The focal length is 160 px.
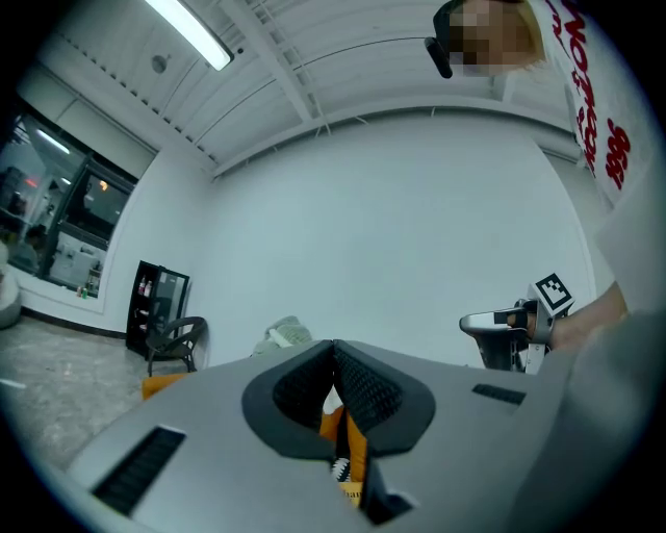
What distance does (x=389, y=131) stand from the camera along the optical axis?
106.8 cm

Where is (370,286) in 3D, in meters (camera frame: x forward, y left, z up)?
(0.750, -0.207, -0.128)

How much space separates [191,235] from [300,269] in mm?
2034

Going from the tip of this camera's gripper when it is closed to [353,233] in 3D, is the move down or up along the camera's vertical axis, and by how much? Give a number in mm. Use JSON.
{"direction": "up", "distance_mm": 209}

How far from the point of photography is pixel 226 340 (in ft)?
3.33

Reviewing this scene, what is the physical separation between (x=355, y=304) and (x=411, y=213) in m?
0.58

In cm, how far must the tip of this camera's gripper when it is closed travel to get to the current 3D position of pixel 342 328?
68.7

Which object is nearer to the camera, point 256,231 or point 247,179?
point 256,231

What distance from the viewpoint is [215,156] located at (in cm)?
189.6

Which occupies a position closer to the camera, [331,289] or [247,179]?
[331,289]

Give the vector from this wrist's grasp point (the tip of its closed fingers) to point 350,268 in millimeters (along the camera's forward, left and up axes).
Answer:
(714, -104, 15)

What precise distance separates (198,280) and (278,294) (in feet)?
4.04

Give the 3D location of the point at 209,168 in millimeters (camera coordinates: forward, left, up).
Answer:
(1974, 1950, 1520)

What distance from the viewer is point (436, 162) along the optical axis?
82.0 centimetres

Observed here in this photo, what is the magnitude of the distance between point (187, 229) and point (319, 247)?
7.091 ft

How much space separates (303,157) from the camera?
1.37m

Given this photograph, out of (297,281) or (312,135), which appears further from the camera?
(312,135)

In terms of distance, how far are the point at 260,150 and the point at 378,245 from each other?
6.213 ft

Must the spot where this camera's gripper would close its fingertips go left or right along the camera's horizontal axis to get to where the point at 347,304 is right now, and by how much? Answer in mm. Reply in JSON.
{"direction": "right", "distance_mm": 83}

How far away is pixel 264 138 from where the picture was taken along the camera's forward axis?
62.54 inches

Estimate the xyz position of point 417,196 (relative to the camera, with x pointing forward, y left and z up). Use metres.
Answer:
(0.803, -0.516, 0.376)

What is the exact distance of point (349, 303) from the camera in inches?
30.11

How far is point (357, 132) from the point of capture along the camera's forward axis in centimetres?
121.0

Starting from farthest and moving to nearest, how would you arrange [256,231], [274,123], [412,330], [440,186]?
[274,123] > [256,231] > [440,186] > [412,330]

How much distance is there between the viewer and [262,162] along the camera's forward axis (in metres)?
1.69

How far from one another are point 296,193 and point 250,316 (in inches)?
39.63

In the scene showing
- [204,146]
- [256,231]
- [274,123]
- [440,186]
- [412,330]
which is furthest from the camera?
[204,146]
